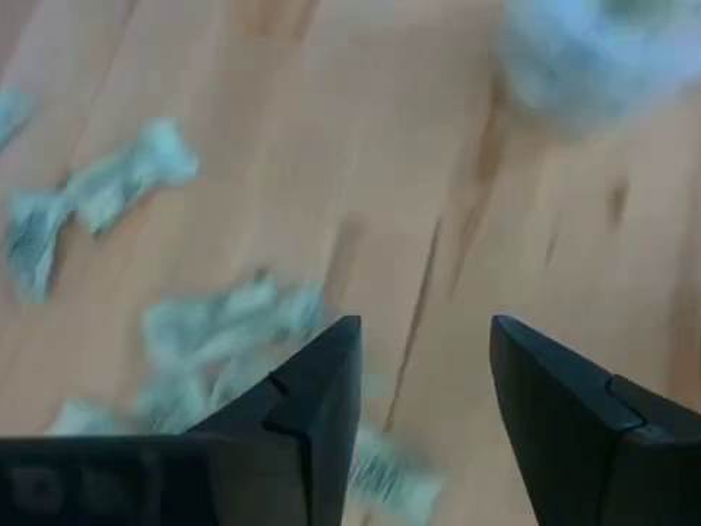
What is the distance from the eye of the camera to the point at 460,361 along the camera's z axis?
21.1 centimetres

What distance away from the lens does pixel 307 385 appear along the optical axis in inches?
2.93

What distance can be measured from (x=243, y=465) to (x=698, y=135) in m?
0.275

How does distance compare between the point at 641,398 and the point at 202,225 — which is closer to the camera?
the point at 641,398

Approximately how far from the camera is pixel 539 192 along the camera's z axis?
8.82 inches

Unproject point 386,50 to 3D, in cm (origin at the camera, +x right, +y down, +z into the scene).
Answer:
(1.8, -10.7, 23.9)

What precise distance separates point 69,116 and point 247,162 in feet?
0.289

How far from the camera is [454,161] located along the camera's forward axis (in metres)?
0.228

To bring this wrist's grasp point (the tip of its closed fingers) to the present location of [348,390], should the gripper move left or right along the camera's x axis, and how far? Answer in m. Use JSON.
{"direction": "left", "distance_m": 0.020}

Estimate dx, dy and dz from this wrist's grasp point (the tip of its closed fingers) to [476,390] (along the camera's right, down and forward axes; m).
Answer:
(0.037, 0.039, 0.101)

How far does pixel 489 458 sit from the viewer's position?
0.203 meters

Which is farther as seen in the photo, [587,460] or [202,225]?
[202,225]

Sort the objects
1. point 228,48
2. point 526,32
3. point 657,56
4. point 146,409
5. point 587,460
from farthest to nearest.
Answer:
point 228,48, point 146,409, point 526,32, point 657,56, point 587,460

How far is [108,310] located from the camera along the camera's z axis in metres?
0.219

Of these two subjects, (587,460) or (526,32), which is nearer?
(587,460)

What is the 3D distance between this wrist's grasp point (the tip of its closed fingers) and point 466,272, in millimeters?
116

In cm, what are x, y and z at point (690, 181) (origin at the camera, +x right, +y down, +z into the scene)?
(17.0, -4.1, 22.3)

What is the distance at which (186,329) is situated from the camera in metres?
0.211

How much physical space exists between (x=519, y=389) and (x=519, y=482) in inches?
5.67

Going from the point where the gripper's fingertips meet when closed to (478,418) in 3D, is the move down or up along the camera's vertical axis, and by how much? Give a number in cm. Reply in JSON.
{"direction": "down", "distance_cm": 5.1}

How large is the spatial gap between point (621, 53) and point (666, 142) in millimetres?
103

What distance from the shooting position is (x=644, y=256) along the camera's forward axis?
0.712ft

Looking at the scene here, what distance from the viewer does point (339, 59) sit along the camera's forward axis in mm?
239

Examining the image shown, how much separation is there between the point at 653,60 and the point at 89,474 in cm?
18.4

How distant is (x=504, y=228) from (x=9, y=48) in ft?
0.836

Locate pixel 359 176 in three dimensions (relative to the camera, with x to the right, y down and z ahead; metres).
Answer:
(0.005, -0.041, 0.228)

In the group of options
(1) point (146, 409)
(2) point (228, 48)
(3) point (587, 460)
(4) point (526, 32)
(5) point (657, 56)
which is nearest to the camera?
(3) point (587, 460)
